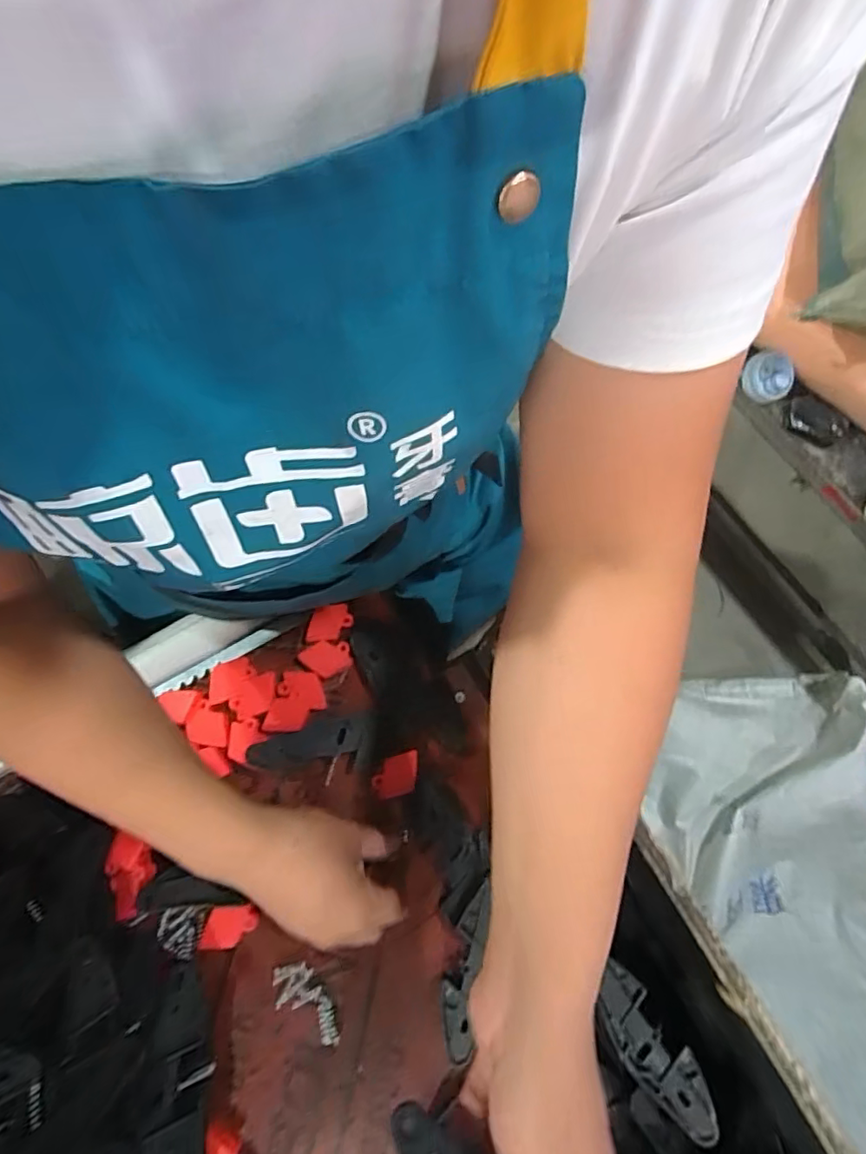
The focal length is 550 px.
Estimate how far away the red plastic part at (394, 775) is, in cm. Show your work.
Opposite edges: (395, 755), (395, 798)
True span ~ 3.4 cm
Apparent span = 798 - 755 = 43 px
Distance from the camera = focal length * true span / apparent span = 550 * 3.4 / 43 = 43.5 cm
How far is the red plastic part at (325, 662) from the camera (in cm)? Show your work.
Opposite edges: (297, 659), (352, 659)
True span ~ 4.6 cm
Apparent span = 352 - 297 = 55 px
Distance from the camera = focal length * true span / apparent span = 550 * 4.6 / 55 = 46.0 cm
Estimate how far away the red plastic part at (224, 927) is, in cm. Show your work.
Opposite edges: (202, 927), (256, 927)
True span ~ 3.9 cm
Apparent span = 256 - 202 = 54 px
Distance from the camera = focal length * true span / apparent span = 550 * 3.9 / 54 = 39.7 cm
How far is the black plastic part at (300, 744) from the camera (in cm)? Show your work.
Opposite edges: (246, 757), (368, 725)
True span ~ 10.0 cm
Apparent span = sqrt((368 - 246)**2 + (757 - 725)**2) = 126 px
Distance from the camera = focal length * true span / apparent span = 550 * 10.0 / 126 = 43.7 cm
